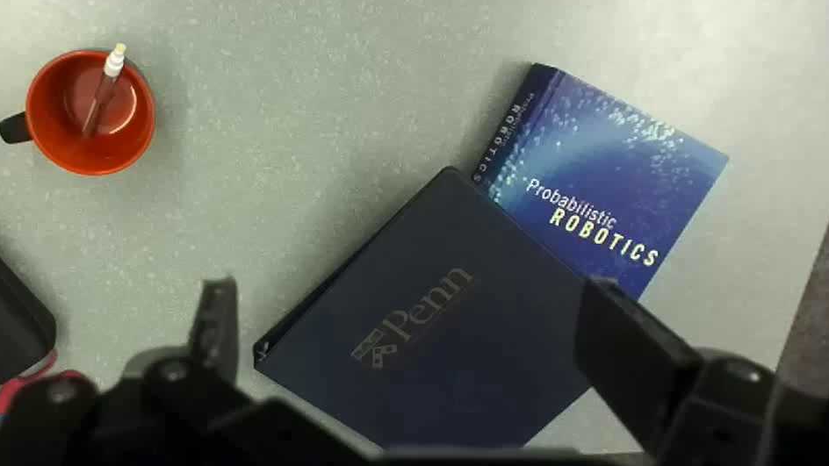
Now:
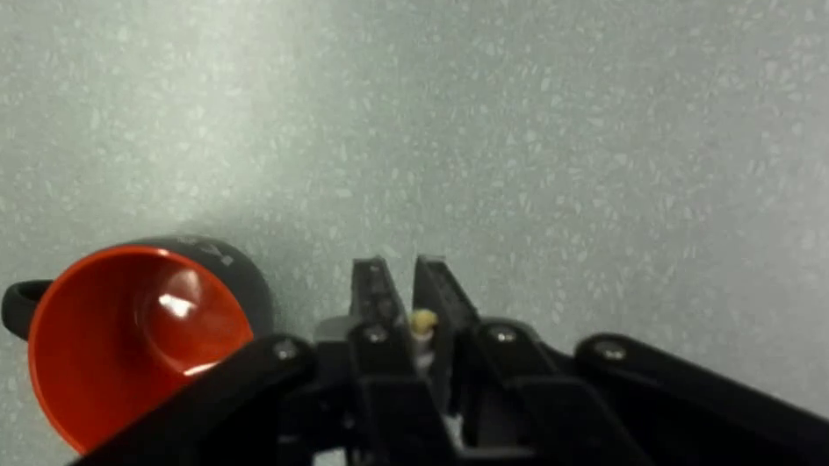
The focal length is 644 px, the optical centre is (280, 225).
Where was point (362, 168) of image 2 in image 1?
[202, 5]
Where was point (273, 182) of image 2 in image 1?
[151, 19]
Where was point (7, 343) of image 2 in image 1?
out of view
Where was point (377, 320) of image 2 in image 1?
on the gripper
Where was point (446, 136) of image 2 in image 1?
out of view
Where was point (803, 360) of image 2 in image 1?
[431, 78]
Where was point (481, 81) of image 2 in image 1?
out of view
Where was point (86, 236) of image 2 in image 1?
[37, 69]
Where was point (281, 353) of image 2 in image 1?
on the gripper
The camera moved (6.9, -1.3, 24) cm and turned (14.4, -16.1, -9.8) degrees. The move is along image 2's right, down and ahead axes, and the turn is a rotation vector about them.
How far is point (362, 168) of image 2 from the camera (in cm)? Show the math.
Same point in image 1: (202, 5)
Lens distortion: small
Without the rotation = (202, 5) rotated by (-14.4, 16.1, 9.8) degrees = (407, 179)
Parallax in x = 407 − 362 = 45 px
Pixels from centre = 407 − 280 = 127 px
Depth = (focal length × move right − pixels from centre × move ahead) ÷ parallax = (644 × 6.9 − 127 × 24) ÷ 45 = (4443.6 − 3048) ÷ 45 = 1395.6 ÷ 45 = 31.0 cm
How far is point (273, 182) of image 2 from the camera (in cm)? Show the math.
Same point in image 1: (151, 19)
Lens distortion: small
Without the rotation = (151, 19) rotated by (-14.4, 16.1, 9.8) degrees = (357, 186)
Parallax in x = 357 − 273 = 84 px
Pixels from centre = 357 − 280 = 77 px
Depth = (focal length × move right − pixels from centre × move ahead) ÷ parallax = (644 × 6.9 − 77 × 24) ÷ 84 = (4443.6 − 1848) ÷ 84 = 2595.6 ÷ 84 = 30.9 cm
